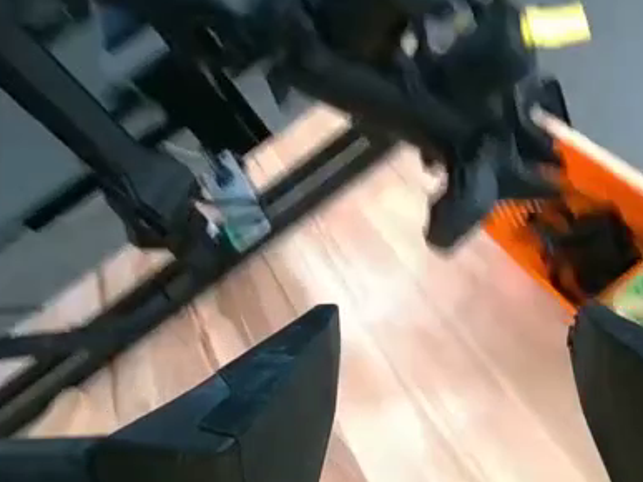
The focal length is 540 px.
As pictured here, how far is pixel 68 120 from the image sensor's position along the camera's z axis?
1.658 feet

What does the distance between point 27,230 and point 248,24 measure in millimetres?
761

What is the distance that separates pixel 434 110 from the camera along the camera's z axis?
13.02 inches

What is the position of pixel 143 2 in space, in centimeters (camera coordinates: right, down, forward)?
(-10.0, -13.7, 32.9)

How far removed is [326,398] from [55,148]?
1025mm

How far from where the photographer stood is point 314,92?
33.7 cm

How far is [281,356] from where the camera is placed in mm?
82

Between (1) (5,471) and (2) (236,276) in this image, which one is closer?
(1) (5,471)

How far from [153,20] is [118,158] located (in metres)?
0.23

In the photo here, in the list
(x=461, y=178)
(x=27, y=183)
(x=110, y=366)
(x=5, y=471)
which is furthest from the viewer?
(x=27, y=183)

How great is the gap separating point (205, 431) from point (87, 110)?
0.51 metres

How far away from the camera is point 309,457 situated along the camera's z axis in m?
0.09

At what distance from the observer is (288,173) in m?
0.71

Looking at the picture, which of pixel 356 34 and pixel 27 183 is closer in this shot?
pixel 356 34

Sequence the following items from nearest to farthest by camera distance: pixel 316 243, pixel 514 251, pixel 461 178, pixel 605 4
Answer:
pixel 461 178 → pixel 514 251 → pixel 316 243 → pixel 605 4

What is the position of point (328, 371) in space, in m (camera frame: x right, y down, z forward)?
(0.002, 0.023, 0.095)

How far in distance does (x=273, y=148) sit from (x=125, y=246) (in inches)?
9.88

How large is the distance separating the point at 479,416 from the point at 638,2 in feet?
6.55

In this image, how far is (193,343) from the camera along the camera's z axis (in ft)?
2.10

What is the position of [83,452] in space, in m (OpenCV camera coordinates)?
(-0.015, 0.014, 0.039)

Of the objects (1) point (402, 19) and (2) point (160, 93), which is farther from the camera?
(2) point (160, 93)

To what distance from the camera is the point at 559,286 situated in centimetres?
43.9

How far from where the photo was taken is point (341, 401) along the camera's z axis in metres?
0.50
